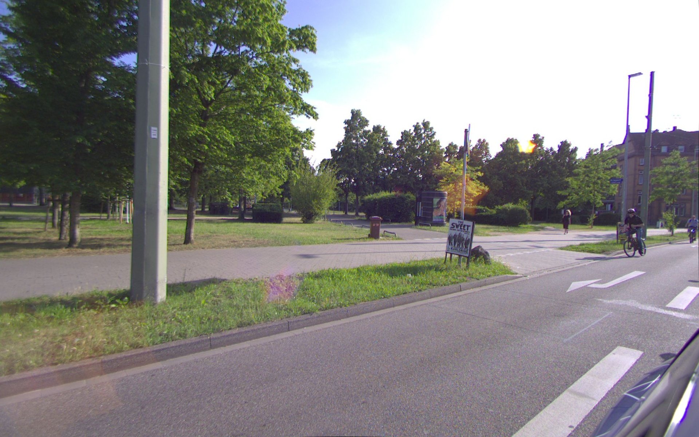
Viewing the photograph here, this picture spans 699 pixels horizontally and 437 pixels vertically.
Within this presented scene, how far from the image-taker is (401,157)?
57.5 metres

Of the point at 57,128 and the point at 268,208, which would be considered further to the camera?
the point at 268,208

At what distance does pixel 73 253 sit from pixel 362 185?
131 feet

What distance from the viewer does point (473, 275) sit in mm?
8101

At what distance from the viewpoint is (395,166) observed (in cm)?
5533

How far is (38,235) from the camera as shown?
12638 mm

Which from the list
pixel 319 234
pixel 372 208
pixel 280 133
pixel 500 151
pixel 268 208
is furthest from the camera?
pixel 500 151

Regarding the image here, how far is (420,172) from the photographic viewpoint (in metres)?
50.2

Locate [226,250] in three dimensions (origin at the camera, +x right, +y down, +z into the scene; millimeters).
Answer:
(-3198, 929, 9813)

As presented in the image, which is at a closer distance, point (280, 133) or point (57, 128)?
point (57, 128)

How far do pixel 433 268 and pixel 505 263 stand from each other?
3.13 meters

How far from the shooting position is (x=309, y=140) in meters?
14.0

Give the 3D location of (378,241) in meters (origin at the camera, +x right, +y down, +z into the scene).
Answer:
(1.26, 1.00, 13.68)

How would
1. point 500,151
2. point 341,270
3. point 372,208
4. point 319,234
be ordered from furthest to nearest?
point 500,151 > point 372,208 > point 319,234 > point 341,270

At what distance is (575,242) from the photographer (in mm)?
17767

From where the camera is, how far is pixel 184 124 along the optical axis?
8832 millimetres

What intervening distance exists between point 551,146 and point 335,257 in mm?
56422

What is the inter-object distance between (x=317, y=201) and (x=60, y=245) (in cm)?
2101

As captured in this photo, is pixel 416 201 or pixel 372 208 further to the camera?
pixel 372 208

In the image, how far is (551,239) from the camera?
18.7m

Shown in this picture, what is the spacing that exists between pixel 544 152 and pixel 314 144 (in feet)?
174

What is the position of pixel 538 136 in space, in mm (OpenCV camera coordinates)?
(30033, -11665, 55885)

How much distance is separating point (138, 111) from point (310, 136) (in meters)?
8.68
